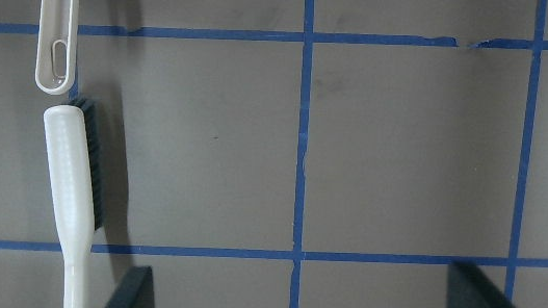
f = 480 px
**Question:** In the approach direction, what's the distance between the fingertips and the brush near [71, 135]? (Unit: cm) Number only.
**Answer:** 30.3

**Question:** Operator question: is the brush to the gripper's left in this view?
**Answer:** yes

